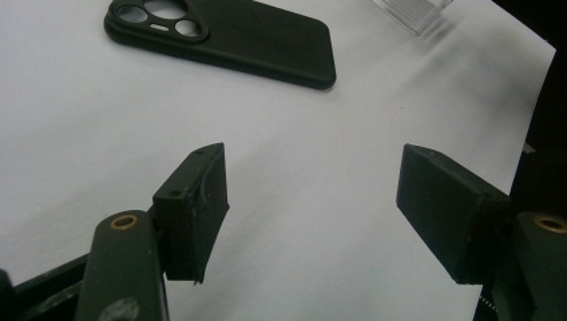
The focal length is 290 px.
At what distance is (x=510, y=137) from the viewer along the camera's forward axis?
0.935ft

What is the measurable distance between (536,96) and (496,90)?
6.9 centimetres

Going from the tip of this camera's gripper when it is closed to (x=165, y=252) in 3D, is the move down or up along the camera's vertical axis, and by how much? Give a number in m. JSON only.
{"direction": "down", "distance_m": 0.020}

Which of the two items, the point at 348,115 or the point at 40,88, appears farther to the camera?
the point at 348,115

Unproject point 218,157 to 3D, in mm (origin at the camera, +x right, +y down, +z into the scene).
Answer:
(-22, -1, 96)

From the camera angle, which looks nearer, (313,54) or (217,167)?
(217,167)

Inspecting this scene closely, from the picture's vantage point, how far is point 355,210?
0.608 feet

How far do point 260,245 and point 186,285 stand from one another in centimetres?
4.1

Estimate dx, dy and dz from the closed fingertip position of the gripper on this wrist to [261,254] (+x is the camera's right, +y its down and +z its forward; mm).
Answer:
(-22, 48, 42)

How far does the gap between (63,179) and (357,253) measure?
161mm

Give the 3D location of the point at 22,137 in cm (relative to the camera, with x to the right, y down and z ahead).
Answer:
(-13.0, -1.2, 14.3)

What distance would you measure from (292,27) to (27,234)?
21.8 centimetres

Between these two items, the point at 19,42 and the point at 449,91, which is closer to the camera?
the point at 19,42

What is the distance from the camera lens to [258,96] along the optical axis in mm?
205

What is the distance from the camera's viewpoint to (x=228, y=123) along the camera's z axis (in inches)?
7.32

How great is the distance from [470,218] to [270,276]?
104mm

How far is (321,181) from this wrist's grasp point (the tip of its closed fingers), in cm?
7.8

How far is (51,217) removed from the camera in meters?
0.131

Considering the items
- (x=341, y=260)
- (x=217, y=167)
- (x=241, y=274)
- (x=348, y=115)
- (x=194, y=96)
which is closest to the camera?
(x=217, y=167)

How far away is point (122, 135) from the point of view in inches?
6.29

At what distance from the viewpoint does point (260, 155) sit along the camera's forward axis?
0.597 ft

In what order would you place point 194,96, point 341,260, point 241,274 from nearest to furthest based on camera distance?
point 241,274 < point 341,260 < point 194,96

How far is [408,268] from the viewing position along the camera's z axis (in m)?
0.178

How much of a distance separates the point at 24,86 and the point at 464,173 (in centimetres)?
20.9

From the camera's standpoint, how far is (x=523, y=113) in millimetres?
316

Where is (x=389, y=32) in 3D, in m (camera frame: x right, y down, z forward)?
(0.112, -0.135, 0.304)

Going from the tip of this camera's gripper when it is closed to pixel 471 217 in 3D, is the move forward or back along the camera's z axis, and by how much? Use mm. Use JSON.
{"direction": "back", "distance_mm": 38}
